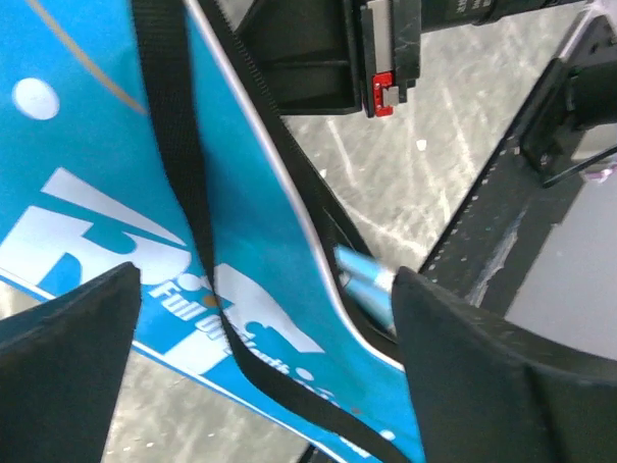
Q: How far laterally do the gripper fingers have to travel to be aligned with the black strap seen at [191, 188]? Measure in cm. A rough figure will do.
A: left 3
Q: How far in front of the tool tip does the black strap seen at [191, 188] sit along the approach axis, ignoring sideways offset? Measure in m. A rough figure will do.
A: 0.04
